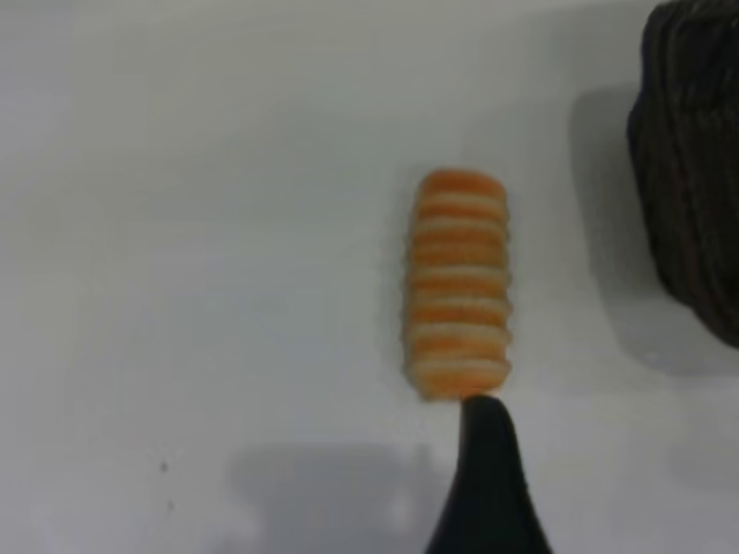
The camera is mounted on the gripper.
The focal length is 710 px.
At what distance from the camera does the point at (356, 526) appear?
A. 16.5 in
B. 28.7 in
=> A.
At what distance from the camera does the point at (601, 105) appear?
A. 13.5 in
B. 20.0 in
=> B.
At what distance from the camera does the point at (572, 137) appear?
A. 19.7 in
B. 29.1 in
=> A.
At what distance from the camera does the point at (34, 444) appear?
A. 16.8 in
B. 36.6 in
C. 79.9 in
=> A.
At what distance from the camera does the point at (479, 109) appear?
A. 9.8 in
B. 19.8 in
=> B.
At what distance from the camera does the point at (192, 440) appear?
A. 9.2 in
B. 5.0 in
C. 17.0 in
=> C.
